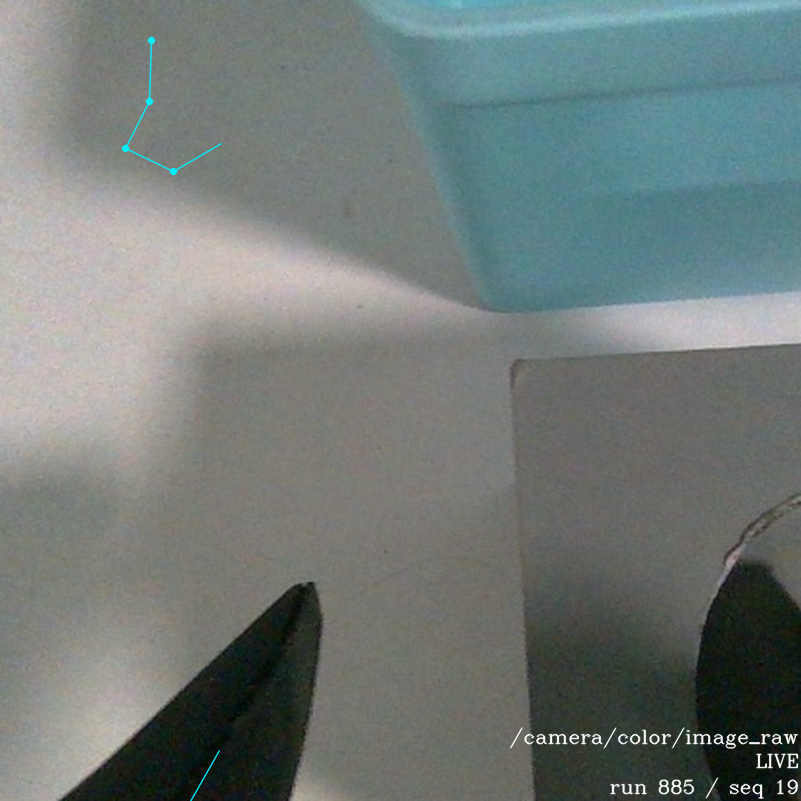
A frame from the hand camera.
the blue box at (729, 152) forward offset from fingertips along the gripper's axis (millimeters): 45
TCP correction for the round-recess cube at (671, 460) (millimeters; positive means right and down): [15, -20]
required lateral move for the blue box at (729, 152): right
